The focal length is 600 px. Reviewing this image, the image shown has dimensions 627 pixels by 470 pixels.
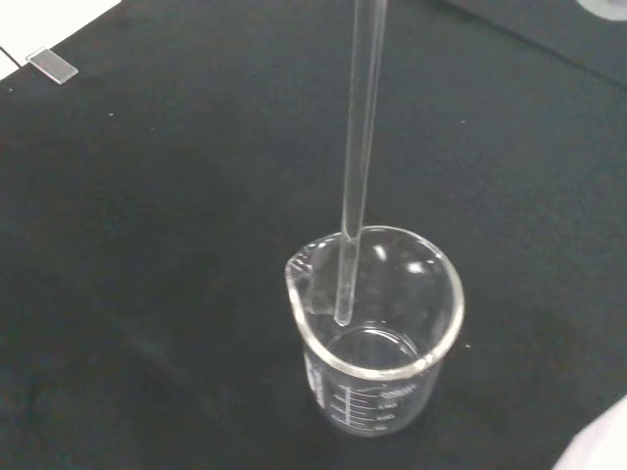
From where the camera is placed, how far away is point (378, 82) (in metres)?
0.45

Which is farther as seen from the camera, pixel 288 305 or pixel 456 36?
pixel 456 36

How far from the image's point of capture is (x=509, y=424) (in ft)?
1.00

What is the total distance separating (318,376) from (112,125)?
10.54 inches

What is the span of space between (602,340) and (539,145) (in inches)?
5.57

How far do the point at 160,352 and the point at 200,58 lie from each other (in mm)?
245

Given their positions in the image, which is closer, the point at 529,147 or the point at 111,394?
the point at 111,394

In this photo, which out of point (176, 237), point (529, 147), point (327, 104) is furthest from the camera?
point (327, 104)

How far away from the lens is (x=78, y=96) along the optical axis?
0.45 metres

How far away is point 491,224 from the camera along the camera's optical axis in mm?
371

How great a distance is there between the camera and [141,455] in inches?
11.92

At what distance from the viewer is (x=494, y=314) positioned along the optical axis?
1.107ft

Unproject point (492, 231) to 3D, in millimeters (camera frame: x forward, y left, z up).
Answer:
(368, -108, 3)

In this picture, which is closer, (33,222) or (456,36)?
(33,222)

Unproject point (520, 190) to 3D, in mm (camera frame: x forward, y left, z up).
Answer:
(385, -131, 29)

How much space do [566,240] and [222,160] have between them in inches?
8.91

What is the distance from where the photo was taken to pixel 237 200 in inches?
15.35

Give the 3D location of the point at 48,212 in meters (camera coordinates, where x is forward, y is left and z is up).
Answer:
(0.390, 0.173, 0.015)

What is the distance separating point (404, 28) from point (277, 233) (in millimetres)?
215

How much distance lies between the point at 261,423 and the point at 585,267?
20.5cm

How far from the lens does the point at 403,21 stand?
1.587ft

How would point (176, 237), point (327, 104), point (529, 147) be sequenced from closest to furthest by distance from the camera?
point (176, 237)
point (529, 147)
point (327, 104)

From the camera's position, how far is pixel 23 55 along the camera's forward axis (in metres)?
0.48
